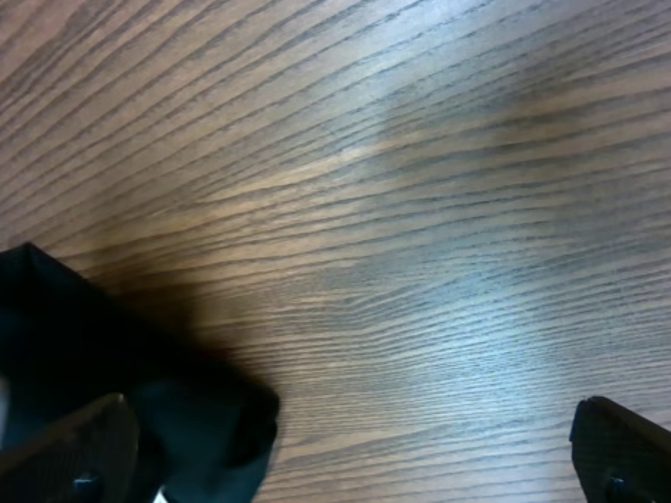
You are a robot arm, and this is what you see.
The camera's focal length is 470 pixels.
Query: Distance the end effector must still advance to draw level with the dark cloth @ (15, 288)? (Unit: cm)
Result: 15.3 cm.
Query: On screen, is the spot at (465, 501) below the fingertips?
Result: Yes.
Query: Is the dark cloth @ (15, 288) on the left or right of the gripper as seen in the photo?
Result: Left.
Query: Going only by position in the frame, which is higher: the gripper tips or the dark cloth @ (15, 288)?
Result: The dark cloth @ (15, 288).
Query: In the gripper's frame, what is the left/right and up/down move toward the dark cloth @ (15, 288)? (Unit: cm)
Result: 19.0 cm to the left and 5.6 cm down.
